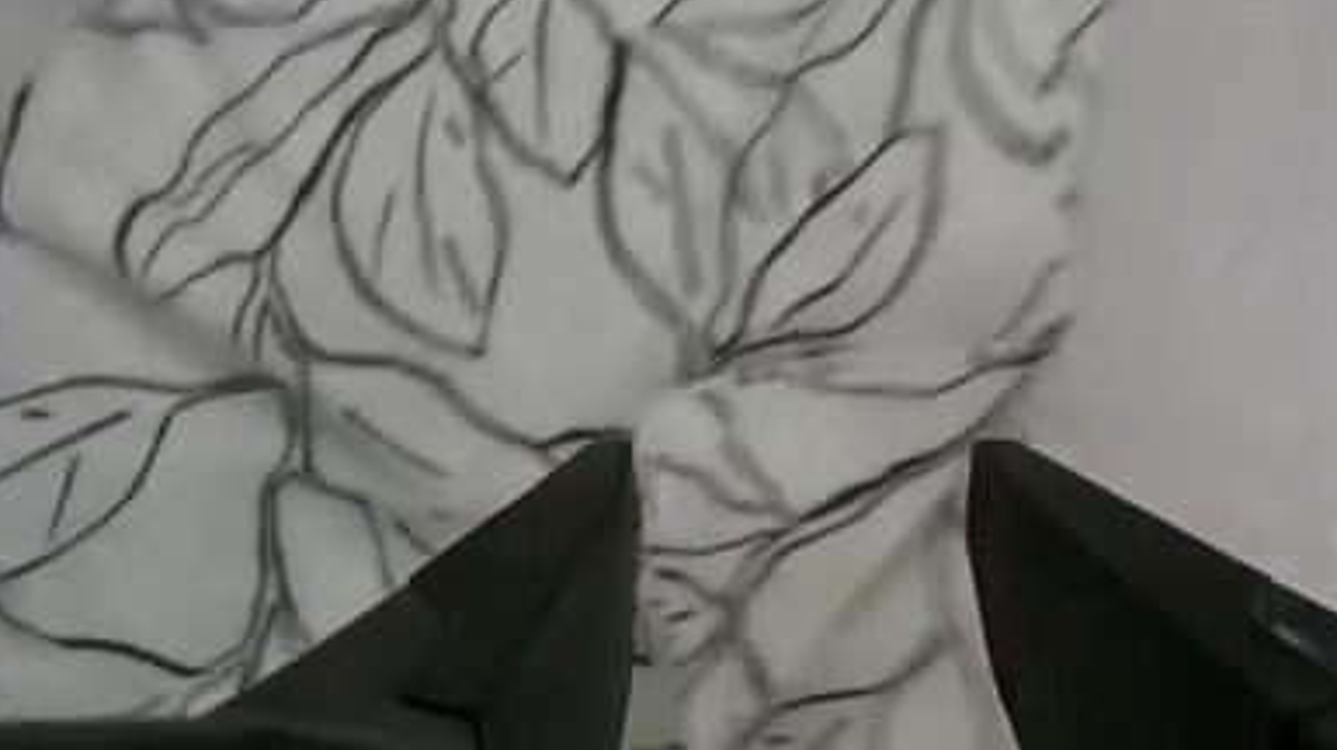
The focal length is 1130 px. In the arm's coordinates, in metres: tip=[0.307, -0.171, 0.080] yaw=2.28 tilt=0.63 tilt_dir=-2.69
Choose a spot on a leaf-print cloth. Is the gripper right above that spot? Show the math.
Leaf-print cloth: pixel (345, 168)
Where the gripper would land: (689, 536)
Gap right in the image ~ -0.055 m
Gap up in the image ~ 0.055 m
Image right, in the arm's axes = (cos(yaw), sin(yaw)) = (cos(2.28), sin(2.28)) = (-0.651, 0.759)
Image up, in the arm's axes = (-sin(yaw), cos(yaw)) = (-0.759, -0.651)
Move = gap right * image right + gap up * image up = -0.055 * (-0.651, 0.759) + 0.055 * (-0.759, -0.651) = (-0.006, -0.078) m
Goal = tip + move = (0.307, -0.171) + (-0.006, -0.078) = (0.301, -0.249) m
Length of the move = sqrt((-0.006)**2 + (-0.078)**2) = 0.078 m
Lined up (within 0.02 m)? 0.078 >= 0.02, so no
